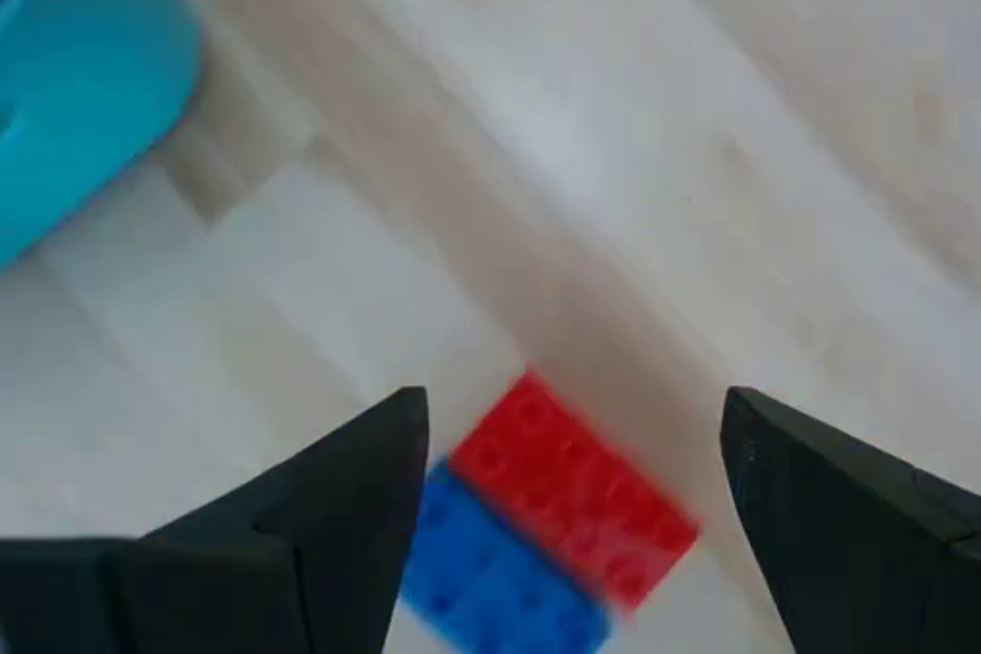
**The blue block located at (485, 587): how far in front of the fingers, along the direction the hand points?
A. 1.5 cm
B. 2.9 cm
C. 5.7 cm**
B

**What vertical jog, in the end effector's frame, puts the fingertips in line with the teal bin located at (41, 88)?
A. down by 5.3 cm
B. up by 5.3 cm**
B

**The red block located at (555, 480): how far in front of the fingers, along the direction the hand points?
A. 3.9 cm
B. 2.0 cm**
A

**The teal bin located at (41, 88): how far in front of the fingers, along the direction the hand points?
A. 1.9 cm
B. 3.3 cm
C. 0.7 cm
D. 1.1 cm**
B

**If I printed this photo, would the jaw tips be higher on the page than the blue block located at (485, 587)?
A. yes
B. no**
A

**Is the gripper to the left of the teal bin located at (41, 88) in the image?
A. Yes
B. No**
B

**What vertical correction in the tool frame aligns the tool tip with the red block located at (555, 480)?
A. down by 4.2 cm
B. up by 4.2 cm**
A

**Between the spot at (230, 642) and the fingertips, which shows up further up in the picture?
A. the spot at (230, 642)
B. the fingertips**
B

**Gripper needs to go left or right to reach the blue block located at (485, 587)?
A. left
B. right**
A

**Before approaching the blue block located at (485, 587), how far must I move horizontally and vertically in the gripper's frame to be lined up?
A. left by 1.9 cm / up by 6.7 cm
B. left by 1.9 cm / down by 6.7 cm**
B

